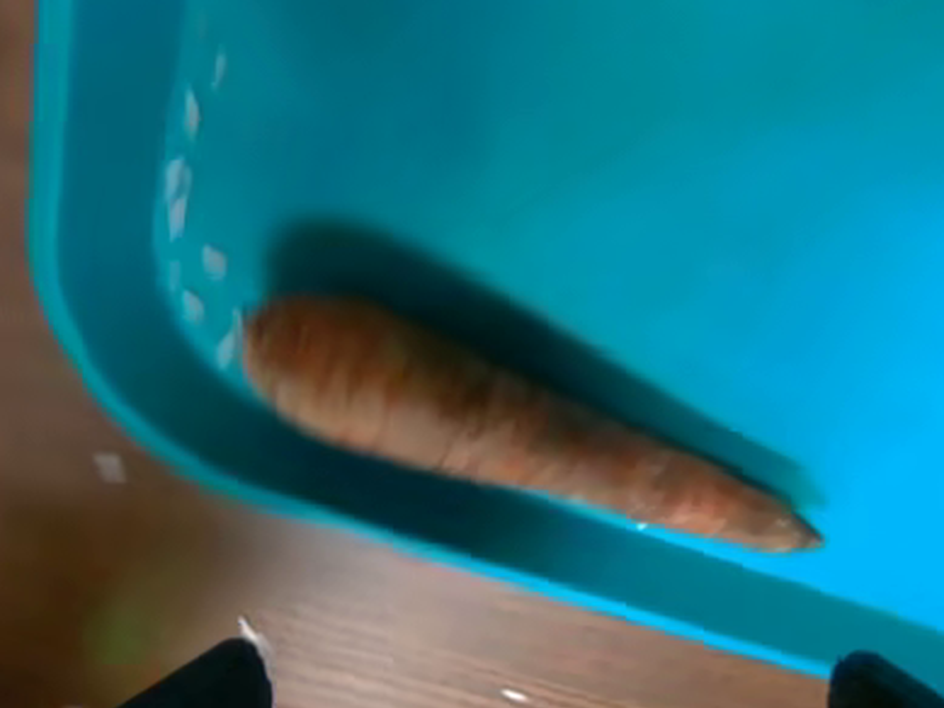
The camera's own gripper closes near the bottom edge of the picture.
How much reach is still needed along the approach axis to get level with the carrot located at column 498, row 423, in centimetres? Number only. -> 5.7
